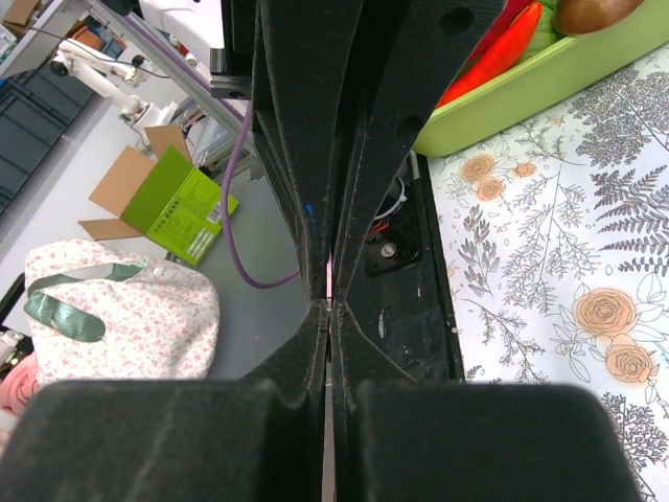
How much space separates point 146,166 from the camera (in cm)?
84.6

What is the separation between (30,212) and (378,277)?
2401mm

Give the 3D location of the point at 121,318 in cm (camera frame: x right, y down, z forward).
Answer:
(-28.1, 8.3, 53.7)

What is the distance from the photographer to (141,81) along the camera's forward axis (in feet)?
3.951

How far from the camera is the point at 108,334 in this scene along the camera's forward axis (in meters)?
0.537

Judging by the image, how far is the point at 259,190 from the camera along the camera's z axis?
772 mm

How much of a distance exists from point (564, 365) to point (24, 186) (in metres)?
2.667

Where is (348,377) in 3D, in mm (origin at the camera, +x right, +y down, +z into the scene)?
(3, 23, 79)

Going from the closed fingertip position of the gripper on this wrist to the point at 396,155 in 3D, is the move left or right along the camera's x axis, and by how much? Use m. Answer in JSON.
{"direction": "right", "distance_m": 0.020}

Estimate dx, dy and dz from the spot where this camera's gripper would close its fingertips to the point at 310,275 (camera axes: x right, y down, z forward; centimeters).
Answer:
(-0.7, -1.2, 0.1)

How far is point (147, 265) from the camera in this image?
0.548m

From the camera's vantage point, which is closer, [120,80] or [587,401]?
[587,401]

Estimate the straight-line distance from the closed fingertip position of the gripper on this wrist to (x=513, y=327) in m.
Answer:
0.247

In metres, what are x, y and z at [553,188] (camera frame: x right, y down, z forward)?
(0.208, -0.064, 0.388)

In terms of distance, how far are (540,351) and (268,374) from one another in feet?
0.975

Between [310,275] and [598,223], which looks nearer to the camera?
[310,275]

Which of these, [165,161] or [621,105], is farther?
[165,161]

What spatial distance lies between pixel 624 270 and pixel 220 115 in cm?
66.1

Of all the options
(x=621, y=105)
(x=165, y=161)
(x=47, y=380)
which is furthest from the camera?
(x=165, y=161)

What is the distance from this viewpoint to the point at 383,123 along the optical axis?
0.383ft

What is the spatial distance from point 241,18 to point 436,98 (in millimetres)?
64

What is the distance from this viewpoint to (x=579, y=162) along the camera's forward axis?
1.267 ft

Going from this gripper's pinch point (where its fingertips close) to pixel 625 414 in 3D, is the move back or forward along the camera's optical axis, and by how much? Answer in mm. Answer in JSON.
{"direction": "forward", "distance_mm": 115}

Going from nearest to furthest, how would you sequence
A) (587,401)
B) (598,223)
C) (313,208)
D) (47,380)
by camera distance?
1. (587,401)
2. (313,208)
3. (598,223)
4. (47,380)

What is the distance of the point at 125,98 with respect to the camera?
1.261 metres

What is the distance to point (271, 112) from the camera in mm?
148

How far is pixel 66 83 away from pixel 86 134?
0.300m
